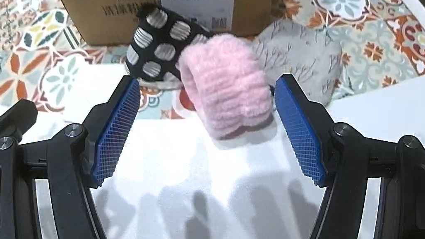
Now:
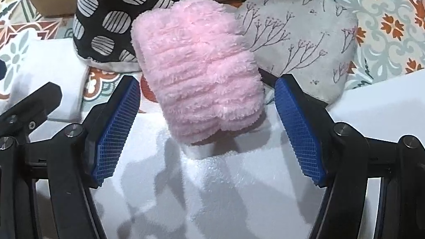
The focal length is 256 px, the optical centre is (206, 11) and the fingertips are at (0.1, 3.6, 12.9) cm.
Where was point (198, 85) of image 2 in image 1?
[229, 92]
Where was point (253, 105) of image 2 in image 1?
[264, 105]
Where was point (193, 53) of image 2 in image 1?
[226, 72]
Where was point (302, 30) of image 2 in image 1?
[299, 57]
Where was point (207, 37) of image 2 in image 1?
[235, 62]
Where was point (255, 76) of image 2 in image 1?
[266, 86]
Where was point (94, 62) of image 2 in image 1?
[143, 82]
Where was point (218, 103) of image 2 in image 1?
[242, 104]
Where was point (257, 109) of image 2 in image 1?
[268, 109]
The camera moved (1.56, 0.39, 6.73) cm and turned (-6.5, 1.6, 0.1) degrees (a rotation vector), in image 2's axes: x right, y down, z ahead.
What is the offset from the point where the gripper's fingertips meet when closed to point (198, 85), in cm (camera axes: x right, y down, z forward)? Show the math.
Match in image 1: (229, 92)
Lens distortion: too large to triangulate
Depth by eye ≈ 11.0 cm
Right of the camera = (x − centre x) × depth / focal length = (198 − 206) × 11.0 / 256 = -0.3 cm
Down from the camera = (y − centre y) × depth / focal length = (85 − 11) × 11.0 / 256 = 3.2 cm
From the fingertips = (right, down, depth) − fingertips = (-0.3, 3.2, 11.0) − (0.1, 3.6, 12.9) = (-0.4, -0.4, -1.9) cm
Is that point where the fingertips would close? yes
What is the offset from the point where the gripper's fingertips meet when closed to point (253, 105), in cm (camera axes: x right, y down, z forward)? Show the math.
Match in image 1: (264, 105)
Lens distortion: too large to triangulate
Depth by eye ≈ 11.4 cm
Right of the camera ≈ 2.2 cm
Down from the camera ≈ 4.4 cm
From the fingertips = (right, down, depth) − fingertips = (2.2, 4.4, 11.4) − (0.1, 3.6, 12.9) = (2.1, 0.8, -1.5) cm
Is that point where the fingertips would close? maybe
